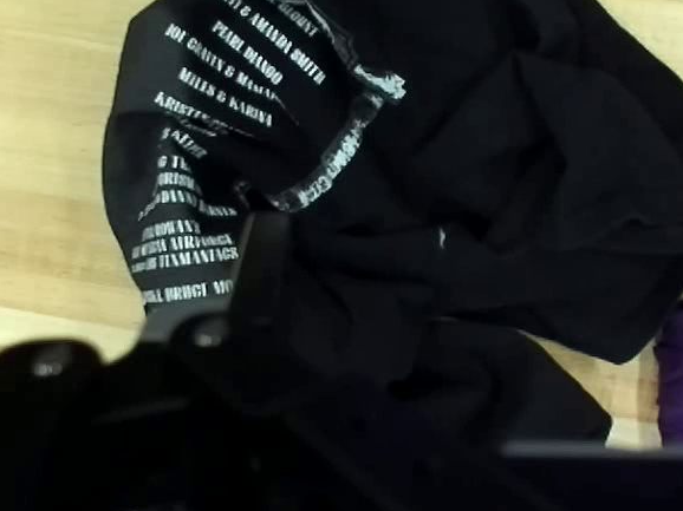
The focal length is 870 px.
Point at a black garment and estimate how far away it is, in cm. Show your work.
Position in the image: (382, 80)
Edge pixels: (156, 2), (680, 291)
Size in the image = √((680 - 156)² + (291 - 2)²) = 598 px
Actual size ≈ 30.6 cm
Depth = focal length · actual size / size in the image = 870 · 30.6 / 598 = 44.5 cm
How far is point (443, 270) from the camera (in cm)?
45.2
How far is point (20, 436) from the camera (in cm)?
9.2
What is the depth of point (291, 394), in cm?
9.4
